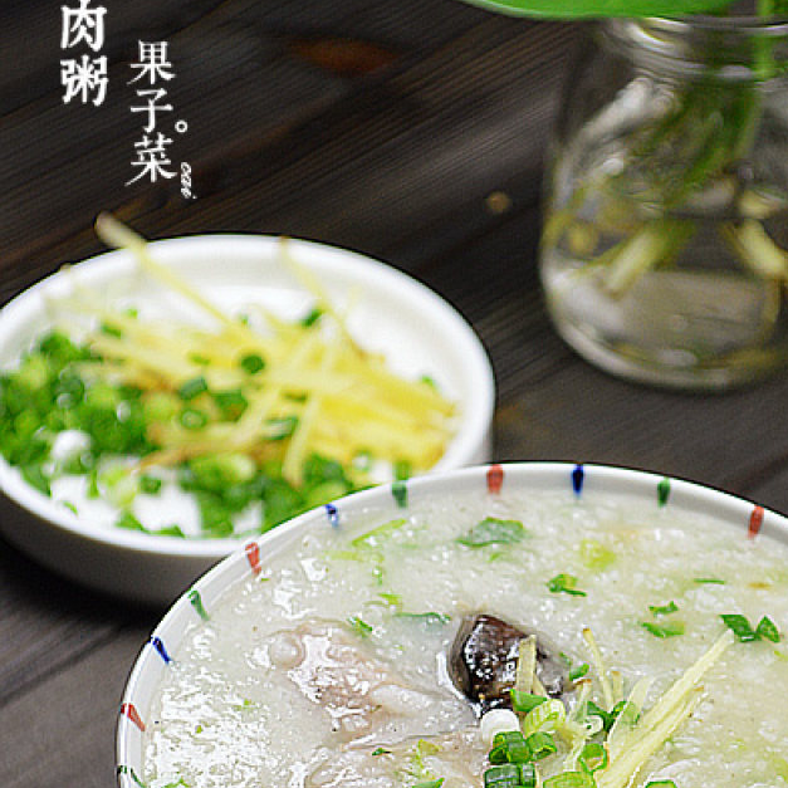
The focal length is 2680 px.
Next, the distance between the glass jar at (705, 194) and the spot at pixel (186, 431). 11.7 centimetres
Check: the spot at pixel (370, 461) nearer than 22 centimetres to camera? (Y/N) N
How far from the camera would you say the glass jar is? 55.2 centimetres
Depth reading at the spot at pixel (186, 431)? 54.3 centimetres
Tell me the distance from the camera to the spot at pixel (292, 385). 54.7 centimetres
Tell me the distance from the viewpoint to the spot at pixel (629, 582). 42.6 centimetres
